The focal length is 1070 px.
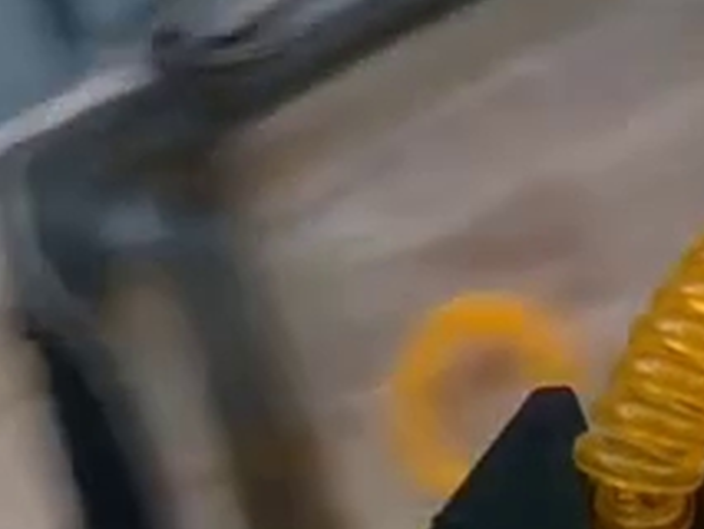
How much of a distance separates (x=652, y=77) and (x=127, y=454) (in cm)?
19.3

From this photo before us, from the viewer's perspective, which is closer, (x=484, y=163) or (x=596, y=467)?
(x=596, y=467)

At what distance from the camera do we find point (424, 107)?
1.041 ft

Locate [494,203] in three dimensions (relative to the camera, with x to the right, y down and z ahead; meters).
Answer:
(0.041, -0.017, 0.304)

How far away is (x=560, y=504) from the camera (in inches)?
3.07

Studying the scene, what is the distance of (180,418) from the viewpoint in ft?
1.096

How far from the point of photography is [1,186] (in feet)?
1.185

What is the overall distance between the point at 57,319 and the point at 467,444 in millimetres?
137

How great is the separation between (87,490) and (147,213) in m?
0.087

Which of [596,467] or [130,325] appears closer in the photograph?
[596,467]

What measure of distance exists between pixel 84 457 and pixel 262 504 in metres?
0.062

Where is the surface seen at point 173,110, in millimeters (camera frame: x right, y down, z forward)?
(-52, -46, 336)

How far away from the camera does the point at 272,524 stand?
319mm

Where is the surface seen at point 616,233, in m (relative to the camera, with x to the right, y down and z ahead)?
(0.073, -0.009, 0.287)

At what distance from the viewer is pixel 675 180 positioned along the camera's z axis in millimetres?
280

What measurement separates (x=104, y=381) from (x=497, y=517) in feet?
0.934

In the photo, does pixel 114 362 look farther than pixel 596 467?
Yes

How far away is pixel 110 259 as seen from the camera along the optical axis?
346 mm

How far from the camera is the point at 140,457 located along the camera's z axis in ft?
1.112

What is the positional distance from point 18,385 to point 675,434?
1.040 ft

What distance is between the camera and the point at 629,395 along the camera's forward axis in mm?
82
